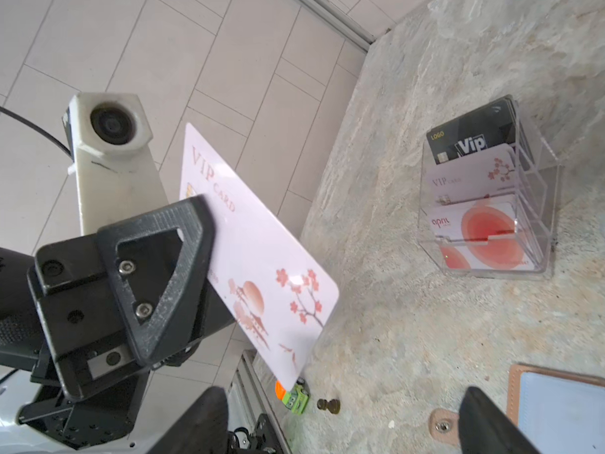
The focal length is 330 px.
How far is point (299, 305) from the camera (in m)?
0.115
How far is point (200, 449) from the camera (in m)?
0.076
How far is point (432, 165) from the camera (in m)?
0.334
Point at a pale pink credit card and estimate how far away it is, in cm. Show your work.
Location: (258, 266)
Edges: (185, 137), (312, 348)
Apparent size = sqrt((312 - 185)^2 + (348 - 137)^2) = 246 px
True size ≈ 10.0 cm
Distance = focal length * true size / apparent size = 330 * 10.0 / 246 = 13.4 cm
